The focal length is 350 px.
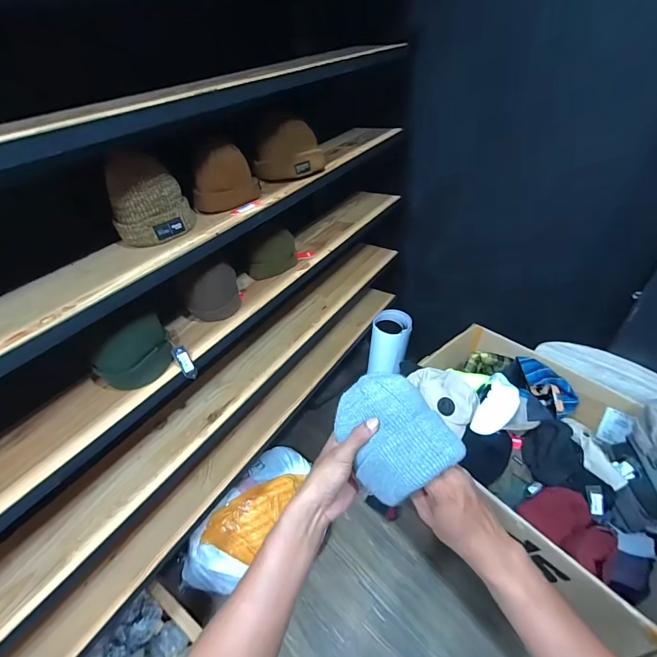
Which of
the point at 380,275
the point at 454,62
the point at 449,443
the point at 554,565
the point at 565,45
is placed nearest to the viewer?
the point at 449,443

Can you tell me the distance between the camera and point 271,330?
1.157m

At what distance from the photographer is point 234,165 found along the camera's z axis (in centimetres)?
73.3

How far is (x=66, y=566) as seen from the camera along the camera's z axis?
0.685 metres

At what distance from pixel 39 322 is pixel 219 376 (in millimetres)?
545

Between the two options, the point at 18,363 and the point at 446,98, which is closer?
the point at 18,363

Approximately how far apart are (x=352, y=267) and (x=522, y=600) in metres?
1.131

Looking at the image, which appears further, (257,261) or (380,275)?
(380,275)

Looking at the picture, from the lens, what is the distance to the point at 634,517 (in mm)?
794

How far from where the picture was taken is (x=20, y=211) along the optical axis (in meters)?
0.599

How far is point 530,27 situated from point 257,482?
63.32 inches

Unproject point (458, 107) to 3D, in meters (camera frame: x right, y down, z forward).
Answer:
(0.411, -0.701, 1.092)

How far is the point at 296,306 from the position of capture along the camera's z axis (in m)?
1.233

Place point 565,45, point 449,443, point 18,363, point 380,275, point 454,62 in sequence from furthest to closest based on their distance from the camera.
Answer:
point 380,275
point 454,62
point 565,45
point 18,363
point 449,443

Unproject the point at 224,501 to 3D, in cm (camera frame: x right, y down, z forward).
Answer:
(-35.5, 59.0, 118.0)

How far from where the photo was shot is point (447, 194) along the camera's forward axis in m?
1.203

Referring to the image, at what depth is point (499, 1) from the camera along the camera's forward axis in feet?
3.059

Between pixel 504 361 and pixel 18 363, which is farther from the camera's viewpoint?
pixel 504 361

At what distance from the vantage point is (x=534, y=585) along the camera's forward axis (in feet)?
1.152

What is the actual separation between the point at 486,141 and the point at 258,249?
0.784 meters

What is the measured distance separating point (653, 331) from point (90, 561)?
1547mm

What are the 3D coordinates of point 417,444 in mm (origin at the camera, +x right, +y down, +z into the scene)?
(99, 130, 386)

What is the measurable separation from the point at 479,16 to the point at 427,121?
0.915ft
